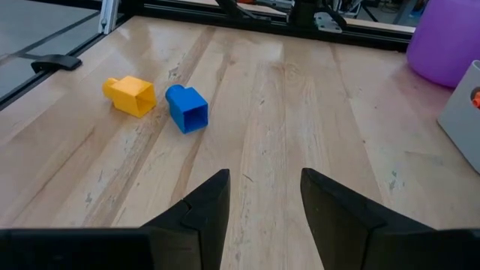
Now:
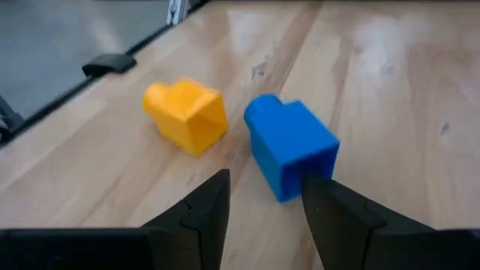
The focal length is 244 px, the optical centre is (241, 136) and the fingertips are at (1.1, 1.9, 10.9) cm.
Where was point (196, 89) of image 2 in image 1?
[137, 81]
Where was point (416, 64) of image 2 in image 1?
[259, 72]
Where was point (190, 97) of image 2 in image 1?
[135, 84]
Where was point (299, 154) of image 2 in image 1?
[190, 108]
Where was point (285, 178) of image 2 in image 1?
[185, 120]
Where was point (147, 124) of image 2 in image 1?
[104, 103]
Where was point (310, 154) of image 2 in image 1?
[194, 107]
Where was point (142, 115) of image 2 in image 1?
[100, 98]
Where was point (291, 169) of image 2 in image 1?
[186, 114]
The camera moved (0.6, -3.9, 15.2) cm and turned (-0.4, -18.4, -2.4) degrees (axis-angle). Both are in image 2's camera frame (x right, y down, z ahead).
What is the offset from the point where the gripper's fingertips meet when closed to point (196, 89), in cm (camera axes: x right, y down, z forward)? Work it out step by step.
In image 1: (137, 81)
Lens distortion: small
With the camera's turn undone = (137, 81) rotated by (0.4, 18.4, 2.4) degrees = (223, 81)
Parallax in x = 223 − 196 = 27 px
Pixels from centre = 223 − 241 = -18 px
Depth = (focal length × move right − pixels from centre × move ahead) / parallax = (244 × 0.6 − (-18) × 15.2) / 27 = (146.4 − (-273.6)) / 27 = 420 / 27 = 15.6 cm
Right of the camera = (x − centre x) × depth / focal length = (196 − 241) × 15.6 / 244 = -2.9 cm
Down from the camera = (y − centre y) × depth / focal length = (89 − 136) × 15.6 / 244 = -3.0 cm
From the fingertips = (right, down, depth) − fingertips = (-2.9, -3.0, 15.6) − (1.1, 1.9, 10.9) = (-4.0, -4.9, 4.7) cm
If I closed now, would that point be between the fingertips? no
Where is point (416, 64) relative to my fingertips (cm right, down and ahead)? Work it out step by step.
In image 1: (259, 72)
Lens distortion: small
With the camera's turn undone = (259, 72) rotated by (0.4, 18.4, 2.4) degrees = (346, 67)
Parallax in x = 346 − 416 = -70 px
Pixels from centre = 346 − 241 = 105 px
Depth = (focal length × move right − pixels from centre × move ahead) / parallax = (244 × 0.6 − 105 × 15.2) / (-70) = (146.4 − 1596) / (-70) = -1449.6 / (-70) = 20.7 cm
Right of the camera ≈ 15.1 cm
Down from the camera ≈ -6.1 cm
From the fingertips = (right, down, depth) − fingertips = (15.1, -6.1, 20.7) − (1.1, 1.9, 10.9) = (14.0, -8.0, 9.8) cm
If I closed now, would that point be between the fingertips? no
